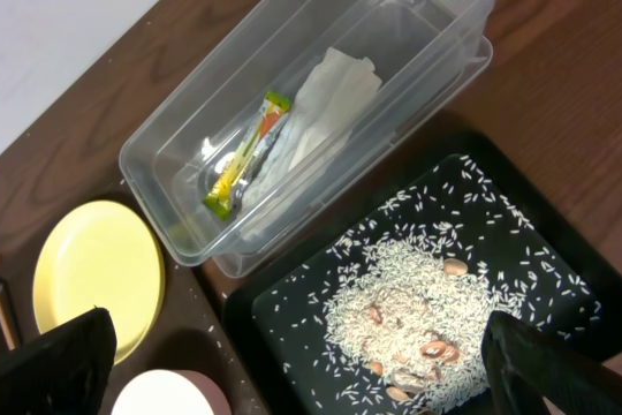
**Question:** Moving the gripper left: does that take it away from the pale-yellow plate @ (98, 266)? Return a boolean.
**Answer:** false

**Question:** Which side should the gripper move toward to increase its distance from the black tray @ (270, 344)?
**Answer:** right

**Question:** which vertical way in the frame should the gripper move to stay clear of the black tray @ (270, 344)?
**Answer:** up

**Question:** To get the pale-yellow plate @ (98, 266) to the black tray @ (270, 344), which way does it have to go in the frame: down or up?
**Answer:** down

